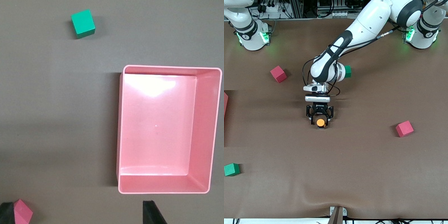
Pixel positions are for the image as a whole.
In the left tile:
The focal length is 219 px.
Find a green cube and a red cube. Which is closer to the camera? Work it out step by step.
Green cube: at (82, 23), depth ≈ 54.0 cm
Red cube: at (22, 214), depth ≈ 61.1 cm
Depths: 54.0 < 61.1
Answer: green cube
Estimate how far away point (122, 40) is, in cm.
59.3
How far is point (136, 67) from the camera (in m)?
0.518
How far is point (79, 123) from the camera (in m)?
0.625
